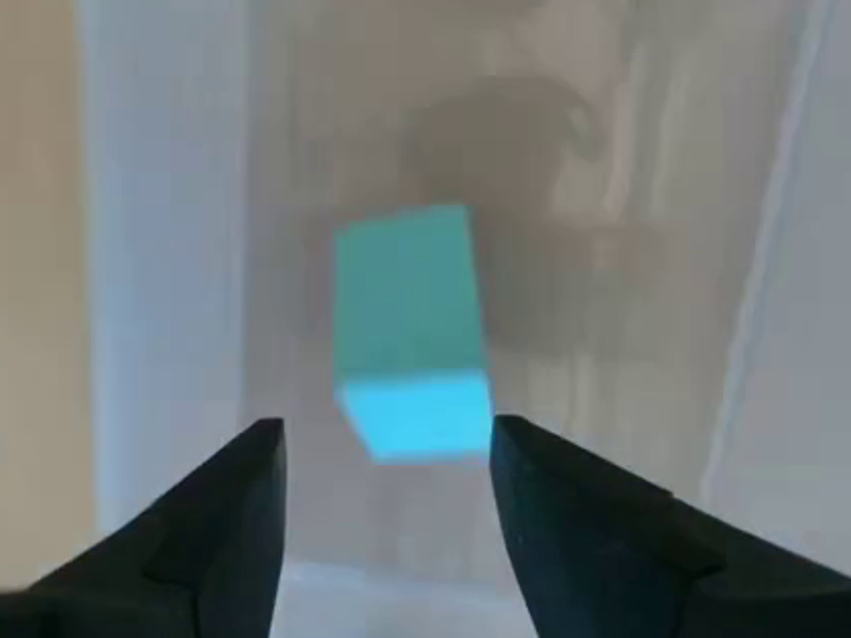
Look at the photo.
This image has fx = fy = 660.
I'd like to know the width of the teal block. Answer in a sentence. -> The teal block measures 0.029 m across.
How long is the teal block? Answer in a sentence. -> Physically, the teal block is about 0.053 m in length.
